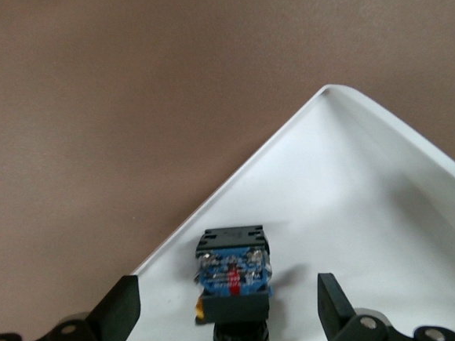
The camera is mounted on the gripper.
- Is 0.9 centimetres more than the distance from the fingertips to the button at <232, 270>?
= No.
